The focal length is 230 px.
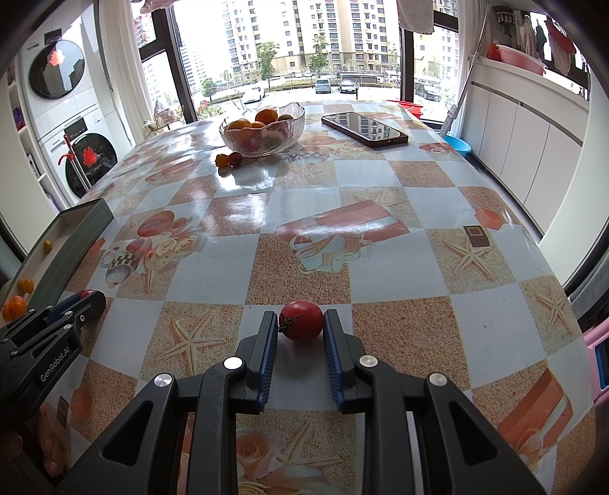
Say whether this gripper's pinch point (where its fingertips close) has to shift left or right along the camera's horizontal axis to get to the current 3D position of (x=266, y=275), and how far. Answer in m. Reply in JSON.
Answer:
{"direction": "left", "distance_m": 0.023}

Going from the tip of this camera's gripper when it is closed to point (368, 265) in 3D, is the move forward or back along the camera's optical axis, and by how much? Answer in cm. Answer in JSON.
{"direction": "forward", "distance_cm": 2.5}

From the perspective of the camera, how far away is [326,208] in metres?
0.20

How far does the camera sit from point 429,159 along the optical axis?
0.812ft

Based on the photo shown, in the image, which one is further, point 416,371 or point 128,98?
point 128,98

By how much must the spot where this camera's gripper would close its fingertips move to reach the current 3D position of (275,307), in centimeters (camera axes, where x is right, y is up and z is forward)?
(-1.5, 0.8, 1.2)

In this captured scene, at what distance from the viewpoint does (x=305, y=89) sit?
218.7cm

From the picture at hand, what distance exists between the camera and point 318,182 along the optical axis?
23.0 cm

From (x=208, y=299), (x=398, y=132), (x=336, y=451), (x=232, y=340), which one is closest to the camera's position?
(x=336, y=451)

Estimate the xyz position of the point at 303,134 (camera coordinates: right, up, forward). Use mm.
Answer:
(9, 204, 340)

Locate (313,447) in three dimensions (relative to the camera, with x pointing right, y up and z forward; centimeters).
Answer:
(0.7, -8.9, 8.5)

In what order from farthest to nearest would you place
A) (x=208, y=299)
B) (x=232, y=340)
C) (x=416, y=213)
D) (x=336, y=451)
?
1. (x=416, y=213)
2. (x=208, y=299)
3. (x=232, y=340)
4. (x=336, y=451)

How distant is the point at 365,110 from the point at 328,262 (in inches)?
16.87

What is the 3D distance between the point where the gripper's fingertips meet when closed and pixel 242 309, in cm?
3.9

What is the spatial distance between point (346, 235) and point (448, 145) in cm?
26.9

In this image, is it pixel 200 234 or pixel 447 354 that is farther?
pixel 200 234

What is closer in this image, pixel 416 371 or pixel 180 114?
pixel 416 371

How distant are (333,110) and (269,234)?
1.305 feet

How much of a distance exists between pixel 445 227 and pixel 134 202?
382 millimetres

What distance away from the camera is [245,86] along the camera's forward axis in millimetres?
2035

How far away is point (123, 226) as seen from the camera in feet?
0.77

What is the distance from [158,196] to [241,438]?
296 millimetres

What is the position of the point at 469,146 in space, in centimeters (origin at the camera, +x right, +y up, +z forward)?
(132.6, 88.2, 128.6)

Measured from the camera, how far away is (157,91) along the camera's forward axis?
4.099 feet

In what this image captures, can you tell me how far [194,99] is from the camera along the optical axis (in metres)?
1.51

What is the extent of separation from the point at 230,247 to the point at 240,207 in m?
0.05

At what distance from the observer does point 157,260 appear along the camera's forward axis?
18.3 cm
